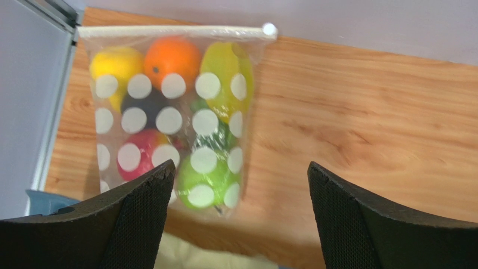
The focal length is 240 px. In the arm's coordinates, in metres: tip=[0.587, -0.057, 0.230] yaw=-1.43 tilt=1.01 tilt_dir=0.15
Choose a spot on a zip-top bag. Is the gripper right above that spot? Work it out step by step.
Zip-top bag: at (174, 117)
Going straight down, the gripper lands at: (243, 168)
Offset right in the image: about -0.080 m
Offset up in the image: about 0.057 m
Image right, in the arm's axes = (cos(yaw), sin(yaw)) = (cos(-1.43), sin(-1.43)) = (0.140, -0.990)
Image up, in the arm's axes = (-sin(yaw), cos(yaw)) = (0.990, 0.140)
Move = offset right * image right + offset up * image up = -0.080 * (0.140, -0.990) + 0.057 * (0.990, 0.140) = (0.045, 0.087) m
New position = tip + move = (0.587, -0.057) + (0.045, 0.087) = (0.632, 0.030) m
Distance to move = sqrt(0.045^2 + 0.087^2) = 0.098 m
Lined up (within 0.02 m)? 0.098 >= 0.02, so no
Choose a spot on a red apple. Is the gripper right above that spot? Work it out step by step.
Red apple: at (137, 156)
Going straight down, the gripper lands at: (243, 168)
Offset right in the image: about -0.121 m
Offset up in the image: about 0.012 m
Image right, in the arm's axes = (cos(yaw), sin(yaw)) = (cos(-1.43), sin(-1.43)) = (0.140, -0.990)
Image up, in the arm's axes = (-sin(yaw), cos(yaw)) = (0.990, 0.140)
Move = offset right * image right + offset up * image up = -0.121 * (0.140, -0.990) + 0.012 * (0.990, 0.140) = (-0.005, 0.121) m
New position = tip + move = (0.587, -0.057) + (-0.005, 0.121) = (0.582, 0.064) m
Distance to move = sqrt((-0.005)^2 + 0.121^2) = 0.121 m
Lined up (within 0.02 m)? 0.121 >= 0.02, so no
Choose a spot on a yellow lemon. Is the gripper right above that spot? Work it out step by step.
Yellow lemon: at (115, 61)
Going straight down, the gripper lands at: (243, 168)
Offset right in the image: about -0.159 m
Offset up in the image: about 0.129 m
Image right, in the arm's axes = (cos(yaw), sin(yaw)) = (cos(-1.43), sin(-1.43)) = (0.140, -0.990)
Image up, in the arm's axes = (-sin(yaw), cos(yaw)) = (0.990, 0.140)
Move = offset right * image right + offset up * image up = -0.159 * (0.140, -0.990) + 0.129 * (0.990, 0.140) = (0.105, 0.175) m
New position = tip + move = (0.587, -0.057) + (0.105, 0.175) = (0.692, 0.118) m
Distance to move = sqrt(0.105^2 + 0.175^2) = 0.204 m
Lined up (within 0.02 m)? 0.204 >= 0.02, so no
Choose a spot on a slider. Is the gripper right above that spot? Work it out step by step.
Slider: at (270, 29)
Going straight down, the gripper lands at: (243, 168)
Offset right in the image: about 0.036 m
Offset up in the image: about 0.195 m
Image right, in the arm's axes = (cos(yaw), sin(yaw)) = (cos(-1.43), sin(-1.43)) = (0.140, -0.990)
Image up, in the arm's axes = (-sin(yaw), cos(yaw)) = (0.990, 0.140)
Move = offset right * image right + offset up * image up = 0.036 * (0.140, -0.990) + 0.195 * (0.990, 0.140) = (0.198, -0.008) m
New position = tip + move = (0.587, -0.057) + (0.198, -0.008) = (0.785, -0.065) m
Distance to move = sqrt(0.198^2 + (-0.008)^2) = 0.198 m
Lined up (within 0.02 m)? 0.198 >= 0.02, so no
